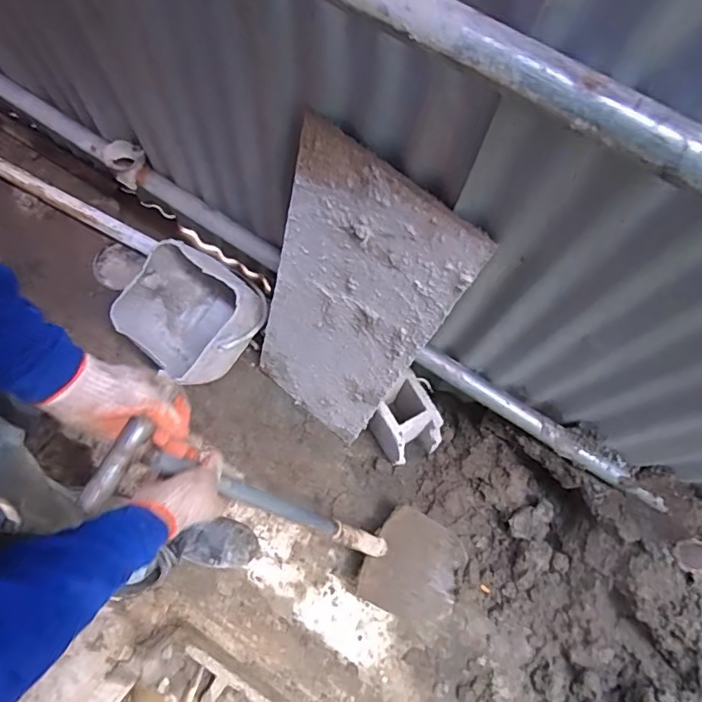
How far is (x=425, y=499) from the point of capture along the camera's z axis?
130.8cm

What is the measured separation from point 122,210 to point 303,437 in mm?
851

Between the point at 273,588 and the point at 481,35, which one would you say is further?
the point at 273,588

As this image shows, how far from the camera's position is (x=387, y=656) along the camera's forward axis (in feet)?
4.08

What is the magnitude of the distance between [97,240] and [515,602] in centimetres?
144.2

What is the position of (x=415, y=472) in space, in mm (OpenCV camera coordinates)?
(162, 306, 1340)

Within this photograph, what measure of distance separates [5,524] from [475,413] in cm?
100.2

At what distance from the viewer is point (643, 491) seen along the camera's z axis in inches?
41.80

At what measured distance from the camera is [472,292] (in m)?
0.93

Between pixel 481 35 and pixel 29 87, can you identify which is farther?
pixel 29 87

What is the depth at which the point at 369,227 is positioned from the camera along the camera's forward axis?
80.9 cm

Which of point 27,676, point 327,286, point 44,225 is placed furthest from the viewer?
point 44,225

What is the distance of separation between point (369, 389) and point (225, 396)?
0.44 m

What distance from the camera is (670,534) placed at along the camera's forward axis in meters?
1.05

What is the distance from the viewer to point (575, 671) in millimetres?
1198

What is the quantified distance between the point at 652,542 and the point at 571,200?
0.76m

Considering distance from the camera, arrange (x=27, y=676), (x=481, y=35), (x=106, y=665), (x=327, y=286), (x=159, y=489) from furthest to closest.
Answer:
(x=106, y=665) > (x=327, y=286) > (x=159, y=489) > (x=481, y=35) > (x=27, y=676)

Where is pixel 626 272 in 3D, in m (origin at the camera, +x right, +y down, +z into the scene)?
(0.356, -0.101, 0.691)

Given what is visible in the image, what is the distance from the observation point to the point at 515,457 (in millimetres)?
1268

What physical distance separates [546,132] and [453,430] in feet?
2.85

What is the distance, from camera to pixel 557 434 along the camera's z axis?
1091 mm

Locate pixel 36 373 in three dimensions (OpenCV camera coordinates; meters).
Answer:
(-0.301, 0.022, 0.512)

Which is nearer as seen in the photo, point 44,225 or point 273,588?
point 273,588
